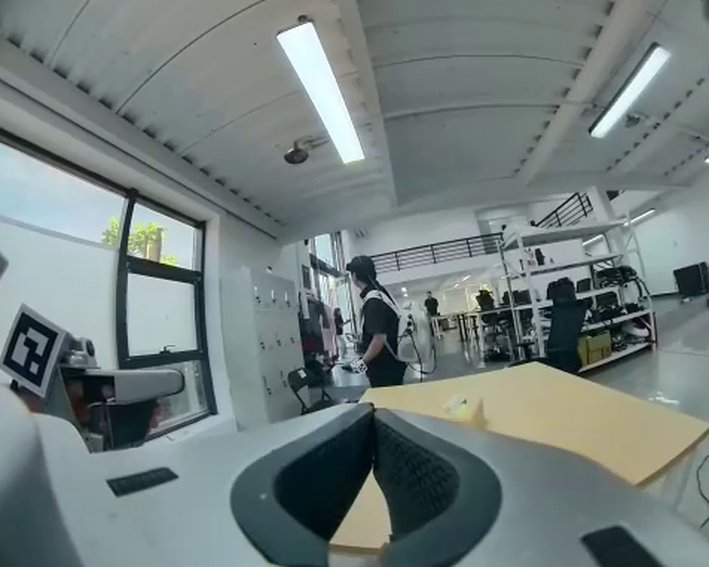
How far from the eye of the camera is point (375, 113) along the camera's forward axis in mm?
1478

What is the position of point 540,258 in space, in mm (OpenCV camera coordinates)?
(2112, -322, 2087)

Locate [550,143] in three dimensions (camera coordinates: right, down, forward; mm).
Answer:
(2056, -1564, 1702)

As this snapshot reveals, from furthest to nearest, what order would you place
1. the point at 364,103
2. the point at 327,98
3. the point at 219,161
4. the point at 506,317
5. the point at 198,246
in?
1. the point at 506,317
2. the point at 198,246
3. the point at 219,161
4. the point at 364,103
5. the point at 327,98

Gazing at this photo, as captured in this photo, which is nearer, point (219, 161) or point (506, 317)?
point (219, 161)

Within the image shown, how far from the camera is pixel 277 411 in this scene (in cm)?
195.2

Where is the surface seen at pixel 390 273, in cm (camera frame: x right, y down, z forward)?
(84.9, -25.5, 534.8)

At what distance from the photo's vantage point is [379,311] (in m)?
1.427

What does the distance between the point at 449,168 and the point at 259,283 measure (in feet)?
8.260

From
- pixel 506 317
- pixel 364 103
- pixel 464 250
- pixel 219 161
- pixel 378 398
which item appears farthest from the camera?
pixel 464 250

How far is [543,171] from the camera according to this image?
2.435 meters

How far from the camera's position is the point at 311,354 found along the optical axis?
3310 millimetres

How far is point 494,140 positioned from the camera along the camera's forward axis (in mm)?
1935

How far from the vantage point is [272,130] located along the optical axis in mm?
1688

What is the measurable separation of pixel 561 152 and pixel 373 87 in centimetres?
255.6

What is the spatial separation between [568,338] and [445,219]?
4.278 metres

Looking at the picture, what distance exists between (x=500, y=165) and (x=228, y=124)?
2966 millimetres

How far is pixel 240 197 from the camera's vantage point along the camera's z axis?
2.526m

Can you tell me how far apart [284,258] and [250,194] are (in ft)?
4.051

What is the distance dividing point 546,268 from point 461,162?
1.569m

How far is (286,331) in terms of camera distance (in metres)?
2.458

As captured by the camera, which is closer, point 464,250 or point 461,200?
point 461,200
